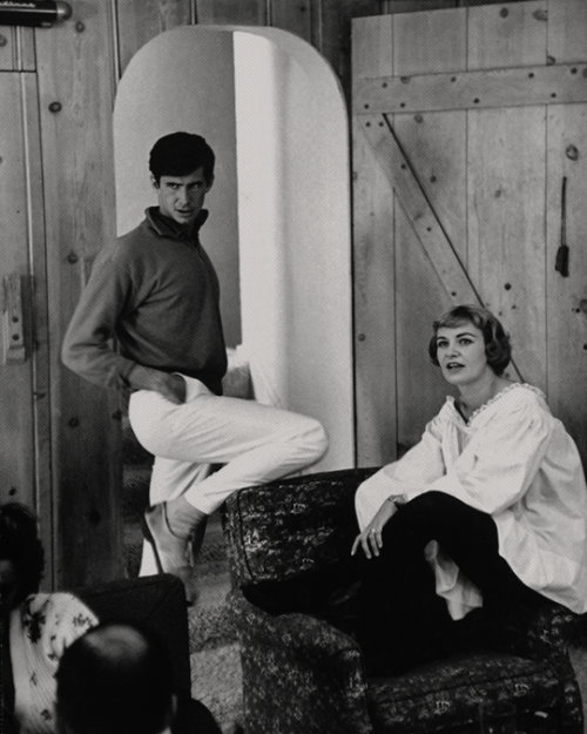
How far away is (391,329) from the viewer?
175 inches

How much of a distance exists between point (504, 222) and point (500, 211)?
0.04m

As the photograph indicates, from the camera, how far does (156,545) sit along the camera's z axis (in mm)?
3992

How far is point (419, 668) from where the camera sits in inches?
122

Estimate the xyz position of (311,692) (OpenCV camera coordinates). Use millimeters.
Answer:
(44, 780, 2938)

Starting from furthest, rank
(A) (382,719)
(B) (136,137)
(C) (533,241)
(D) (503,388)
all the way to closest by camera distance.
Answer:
(B) (136,137) > (C) (533,241) > (D) (503,388) > (A) (382,719)

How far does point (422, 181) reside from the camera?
4332 mm

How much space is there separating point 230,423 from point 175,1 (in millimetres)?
1403

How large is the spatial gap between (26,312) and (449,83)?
5.37 feet

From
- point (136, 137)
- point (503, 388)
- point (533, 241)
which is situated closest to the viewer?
point (503, 388)

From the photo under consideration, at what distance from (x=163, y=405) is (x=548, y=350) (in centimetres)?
140

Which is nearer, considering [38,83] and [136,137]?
[38,83]

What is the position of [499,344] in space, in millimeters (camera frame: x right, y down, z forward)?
(583, -63, 3469)

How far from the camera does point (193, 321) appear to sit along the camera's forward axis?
3883 millimetres

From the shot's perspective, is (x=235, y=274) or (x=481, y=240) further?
(x=235, y=274)

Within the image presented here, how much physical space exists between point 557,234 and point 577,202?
0.41ft

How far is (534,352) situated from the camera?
4.29m

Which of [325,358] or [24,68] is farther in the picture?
[325,358]

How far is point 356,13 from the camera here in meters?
4.33

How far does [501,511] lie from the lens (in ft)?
10.6

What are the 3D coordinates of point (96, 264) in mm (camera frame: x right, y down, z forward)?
(-609, -316, 3793)

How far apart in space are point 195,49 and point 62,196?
7.97 ft

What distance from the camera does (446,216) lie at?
14.2 feet
